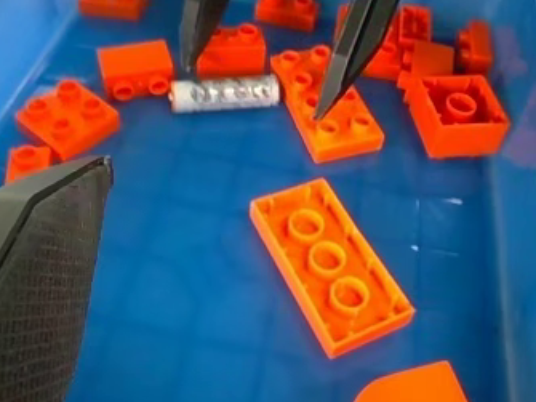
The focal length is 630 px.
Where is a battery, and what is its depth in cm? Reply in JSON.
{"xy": [232, 92], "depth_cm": 26.3}
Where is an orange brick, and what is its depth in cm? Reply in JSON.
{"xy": [351, 300], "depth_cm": 20.4}
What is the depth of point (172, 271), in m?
0.21
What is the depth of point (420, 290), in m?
0.21
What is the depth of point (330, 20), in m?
0.32
